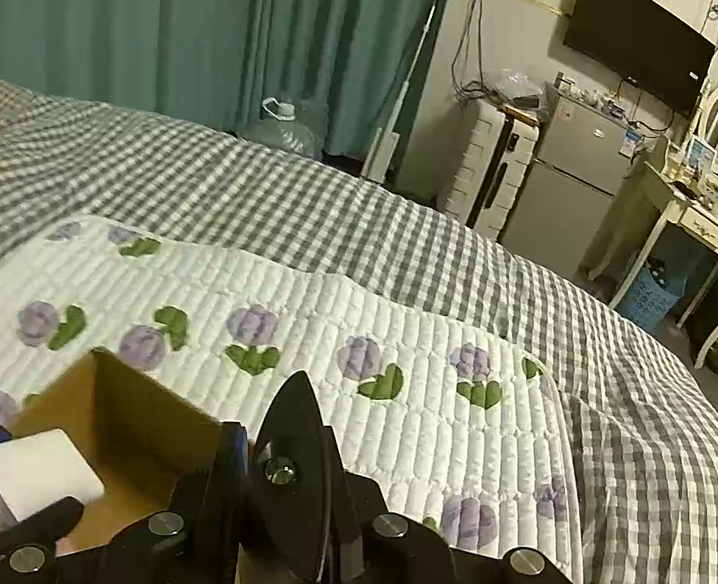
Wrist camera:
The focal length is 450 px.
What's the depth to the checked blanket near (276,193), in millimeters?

around 532 mm

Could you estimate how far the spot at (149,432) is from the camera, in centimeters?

around 25.0 cm

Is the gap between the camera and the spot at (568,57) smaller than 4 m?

yes

